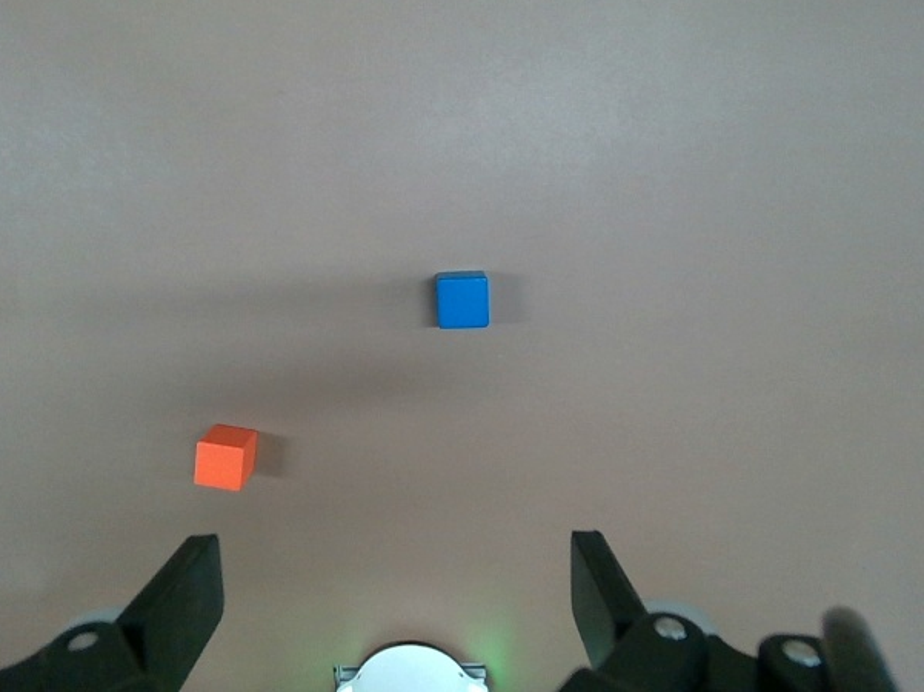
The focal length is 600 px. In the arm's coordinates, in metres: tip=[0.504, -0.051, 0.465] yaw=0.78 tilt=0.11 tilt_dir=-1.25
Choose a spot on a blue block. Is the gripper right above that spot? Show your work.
Blue block: at (460, 291)
Spot straight below the gripper: (441, 293)
Offset right in the image ≈ 0.018 m
Offset up in the image ≈ 0.002 m
Image right, in the arm's axes = (cos(yaw), sin(yaw)) = (cos(0.78), sin(0.78)) = (0.711, 0.703)
Image up, in the arm's axes = (-sin(yaw), cos(yaw)) = (-0.703, 0.711)
Move = offset right × image right + offset up × image up = 0.018 × (0.711, 0.703) + 0.002 × (-0.703, 0.711) = (0.011, 0.014) m
Goal = tip + move = (0.504, -0.051) + (0.011, 0.014) = (0.515, -0.037) m
Length of the move = √(0.011² + 0.014²) = 0.018 m
Lined up (within 0.02 m)? 0.018 < 0.02, so yes
